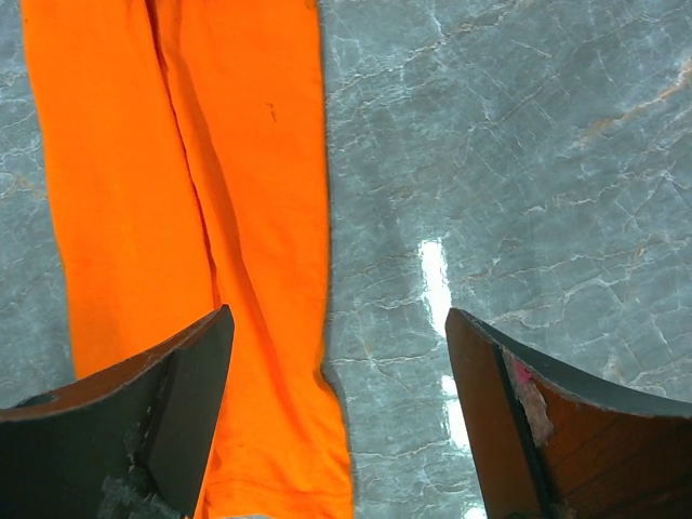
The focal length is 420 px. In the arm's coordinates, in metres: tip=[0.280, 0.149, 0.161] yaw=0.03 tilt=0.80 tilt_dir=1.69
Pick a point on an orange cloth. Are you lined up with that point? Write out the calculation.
Orange cloth: pixel (181, 110)
Going straight down, the gripper lands at: (360, 275)
Gap right in the picture: about -0.118 m
Gap up in the picture: about 0.112 m
Picture right, in the arm's axes = (cos(yaw), sin(yaw)) = (cos(0.03), sin(0.03)) = (1.000, 0.030)
Picture up, in the arm's axes = (-sin(yaw), cos(yaw)) = (-0.030, 1.000)
Move = gap right * picture right + gap up * picture up = -0.118 * (1.000, 0.030) + 0.112 * (-0.030, 1.000) = (-0.121, 0.108) m
Goal = tip + move = (0.280, 0.149) + (-0.121, 0.108) = (0.159, 0.257) m
Distance to move = sqrt((-0.121)^2 + 0.108^2) = 0.162 m
Lined up (within 0.02 m)? 0.162 >= 0.02, so no
